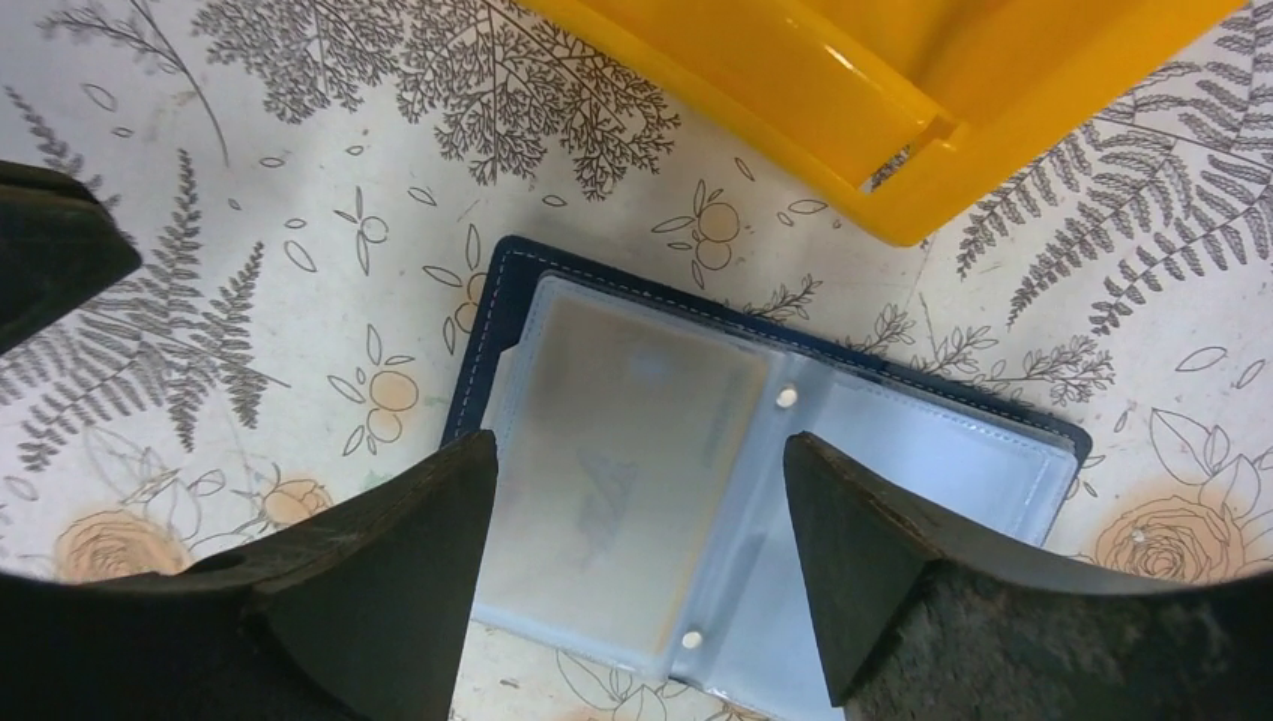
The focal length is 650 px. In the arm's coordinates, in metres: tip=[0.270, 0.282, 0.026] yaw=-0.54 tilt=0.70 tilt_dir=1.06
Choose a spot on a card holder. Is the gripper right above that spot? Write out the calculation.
Card holder: pixel (643, 397)
Going straight down, the gripper lands at: (642, 423)
Gap right in the image ≈ 0.000 m
Gap up in the image ≈ 0.007 m
Image right, in the arm's axes = (cos(yaw), sin(yaw)) = (cos(-0.54), sin(-0.54)) = (0.858, -0.514)
Image up, in the arm's axes = (-sin(yaw), cos(yaw)) = (0.514, 0.858)
Move = gap right × image right + gap up × image up = 0.000 × (0.858, -0.514) + 0.007 × (0.514, 0.858) = (0.004, 0.006) m
Target = tip + move = (0.270, 0.282) + (0.004, 0.006) = (0.274, 0.288) m
Length of the move = √(0.004² + 0.006²) = 0.007 m
Lined up (within 0.02 m)? 0.007 < 0.02, so yes
